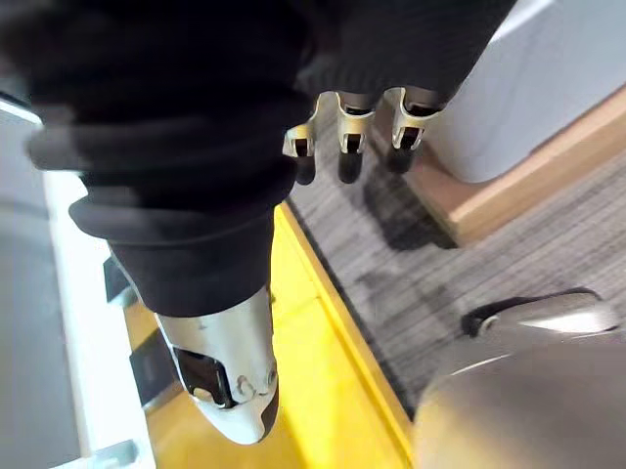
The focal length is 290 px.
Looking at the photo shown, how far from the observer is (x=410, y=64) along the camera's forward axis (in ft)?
0.24

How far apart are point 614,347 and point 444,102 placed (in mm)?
161

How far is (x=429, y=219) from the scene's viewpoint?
0.62m

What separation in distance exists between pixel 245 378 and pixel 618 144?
0.65m

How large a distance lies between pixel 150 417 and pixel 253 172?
0.76m

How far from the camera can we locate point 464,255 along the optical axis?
57.9 cm

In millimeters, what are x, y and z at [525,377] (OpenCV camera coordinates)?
(117, 71, 156)

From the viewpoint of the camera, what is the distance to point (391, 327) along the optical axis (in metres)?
0.62

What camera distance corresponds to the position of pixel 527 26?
0.18 meters

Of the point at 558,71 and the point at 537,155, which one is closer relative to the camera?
the point at 558,71

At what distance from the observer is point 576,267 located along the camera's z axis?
49.2 centimetres

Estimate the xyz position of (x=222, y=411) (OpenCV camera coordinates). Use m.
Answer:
(-0.021, 0.043, 0.075)

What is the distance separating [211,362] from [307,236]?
2.314ft

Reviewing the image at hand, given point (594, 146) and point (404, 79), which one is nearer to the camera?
point (404, 79)

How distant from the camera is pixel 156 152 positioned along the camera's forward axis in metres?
0.05

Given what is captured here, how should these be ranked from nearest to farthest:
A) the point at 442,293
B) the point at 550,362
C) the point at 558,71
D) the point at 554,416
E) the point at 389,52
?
1. the point at 389,52
2. the point at 554,416
3. the point at 550,362
4. the point at 558,71
5. the point at 442,293

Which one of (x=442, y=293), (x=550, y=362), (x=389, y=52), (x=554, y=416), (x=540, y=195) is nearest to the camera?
(x=389, y=52)

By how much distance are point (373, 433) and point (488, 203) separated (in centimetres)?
35.5

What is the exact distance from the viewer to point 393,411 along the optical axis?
41.4 centimetres

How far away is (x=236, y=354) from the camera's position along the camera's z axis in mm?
71

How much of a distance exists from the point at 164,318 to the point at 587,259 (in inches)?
25.71

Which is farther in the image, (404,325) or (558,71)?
(404,325)

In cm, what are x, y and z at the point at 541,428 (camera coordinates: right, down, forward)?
(10.0, 7.8, 12.4)
